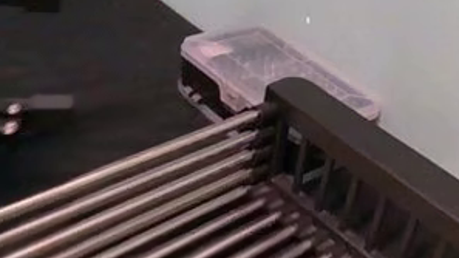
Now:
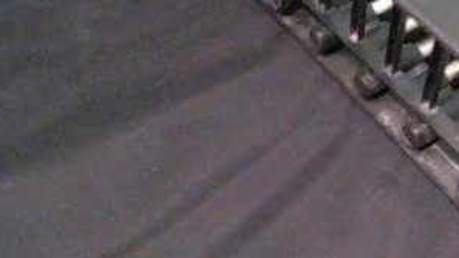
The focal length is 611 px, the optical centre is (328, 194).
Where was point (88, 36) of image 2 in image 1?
out of view
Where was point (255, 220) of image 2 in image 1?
out of view
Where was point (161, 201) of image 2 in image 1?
out of view
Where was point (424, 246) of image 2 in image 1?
out of view
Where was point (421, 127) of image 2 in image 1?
out of view
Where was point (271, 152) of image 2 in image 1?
out of view
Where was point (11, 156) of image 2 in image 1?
out of view
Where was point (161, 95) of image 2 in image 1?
out of view
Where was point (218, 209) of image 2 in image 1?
out of view
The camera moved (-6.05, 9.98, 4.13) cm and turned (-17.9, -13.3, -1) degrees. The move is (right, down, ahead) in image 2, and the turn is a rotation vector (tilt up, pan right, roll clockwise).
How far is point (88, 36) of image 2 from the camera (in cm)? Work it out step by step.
In image 1: out of view, so can't triangulate
Estimated depth ≈ 28.3 cm
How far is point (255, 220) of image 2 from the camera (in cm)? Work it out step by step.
In image 1: out of view, so can't triangulate
Estimated depth ≈ 22.9 cm
